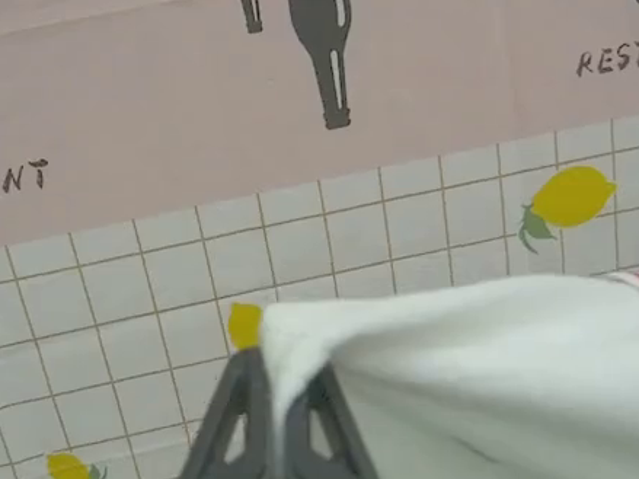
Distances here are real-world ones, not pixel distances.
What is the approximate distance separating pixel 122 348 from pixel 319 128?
0.768ft

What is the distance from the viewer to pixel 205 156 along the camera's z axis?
546mm

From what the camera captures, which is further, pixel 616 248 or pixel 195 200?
pixel 616 248

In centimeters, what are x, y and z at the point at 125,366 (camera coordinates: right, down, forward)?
(-15.8, 10.3, 56.1)

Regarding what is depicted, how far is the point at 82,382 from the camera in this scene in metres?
0.56

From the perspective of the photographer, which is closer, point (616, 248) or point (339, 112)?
point (339, 112)

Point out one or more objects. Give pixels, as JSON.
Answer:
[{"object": "pink bottle-print band", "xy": [50, 41]}]

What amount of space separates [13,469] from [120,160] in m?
0.27

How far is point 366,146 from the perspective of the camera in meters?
0.57

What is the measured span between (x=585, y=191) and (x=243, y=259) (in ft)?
0.96

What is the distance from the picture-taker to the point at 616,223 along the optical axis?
25.15 inches

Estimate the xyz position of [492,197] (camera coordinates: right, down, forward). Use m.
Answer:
(0.141, -0.034, 0.607)

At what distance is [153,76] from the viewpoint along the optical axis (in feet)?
1.72

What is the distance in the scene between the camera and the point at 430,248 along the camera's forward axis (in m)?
0.60

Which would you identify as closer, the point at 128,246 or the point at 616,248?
the point at 128,246

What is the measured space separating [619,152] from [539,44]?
117 mm

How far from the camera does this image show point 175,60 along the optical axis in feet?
1.73

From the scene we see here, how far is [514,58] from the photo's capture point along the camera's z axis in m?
0.59
